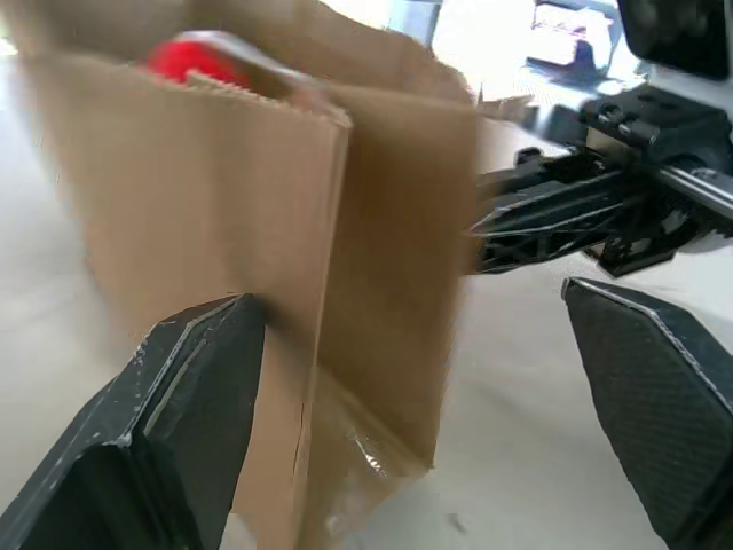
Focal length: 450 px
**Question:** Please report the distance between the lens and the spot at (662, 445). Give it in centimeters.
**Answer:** About 6.7cm from the camera.

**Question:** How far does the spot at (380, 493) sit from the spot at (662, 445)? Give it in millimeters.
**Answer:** Straight line: 114mm.

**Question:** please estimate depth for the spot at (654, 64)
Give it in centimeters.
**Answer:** Maybe 15.4cm.

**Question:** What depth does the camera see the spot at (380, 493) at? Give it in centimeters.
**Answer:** Depth: 16.1cm.

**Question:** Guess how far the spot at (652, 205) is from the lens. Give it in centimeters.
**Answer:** Around 15.1cm.

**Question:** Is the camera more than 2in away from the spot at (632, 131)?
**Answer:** yes

